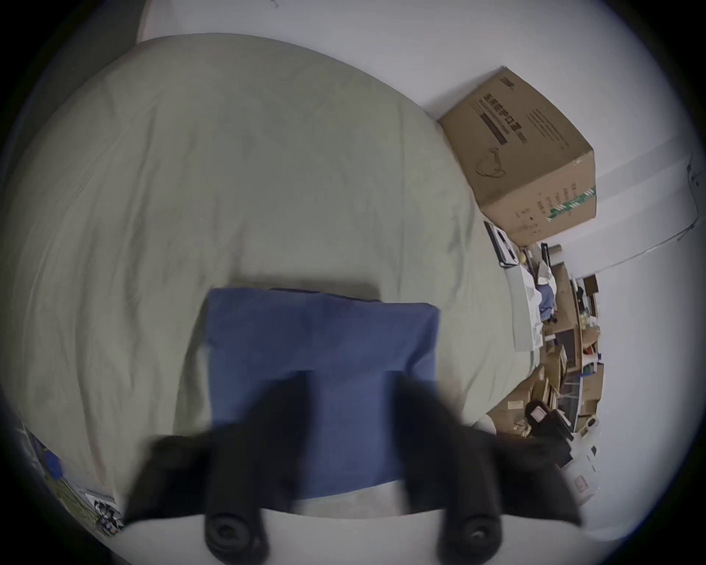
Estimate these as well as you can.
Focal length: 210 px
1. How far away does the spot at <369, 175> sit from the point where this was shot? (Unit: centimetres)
33.0 cm
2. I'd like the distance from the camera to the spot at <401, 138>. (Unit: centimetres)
45.3 cm
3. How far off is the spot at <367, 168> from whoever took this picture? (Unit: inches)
13.2 in
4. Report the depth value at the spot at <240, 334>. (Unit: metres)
0.130 m
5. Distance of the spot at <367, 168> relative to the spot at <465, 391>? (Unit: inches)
17.5 in
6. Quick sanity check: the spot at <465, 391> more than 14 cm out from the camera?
Yes
